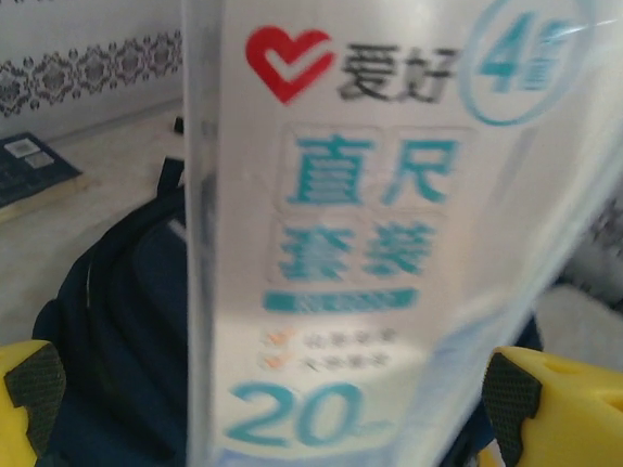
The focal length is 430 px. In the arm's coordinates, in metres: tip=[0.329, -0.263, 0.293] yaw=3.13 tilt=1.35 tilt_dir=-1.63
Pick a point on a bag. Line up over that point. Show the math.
Bag: pixel (124, 305)
Spot straight below the gripper: below the picture
Offset right in the picture ≈ -0.069 m
Offset up in the picture ≈ 0.153 m
Picture right, in the arm's axes = (cos(yaw), sin(yaw)) = (cos(3.13), sin(3.13)) = (-1.000, 0.012)
Picture up, in the arm's axes = (-sin(yaw), cos(yaw)) = (-0.012, -1.000)
Move = offset right × picture right + offset up × picture up = -0.069 × (-1.000, 0.012) + 0.153 × (-0.012, -1.000) = (0.067, -0.154) m
Target = tip + move = (0.329, -0.263) + (0.067, -0.154) = (0.396, -0.417) m
Length of the move = √(0.067² + (-0.154)²) = 0.168 m
Lined up to begin with (within 0.02 m)? 0.168 ≥ 0.02, so no
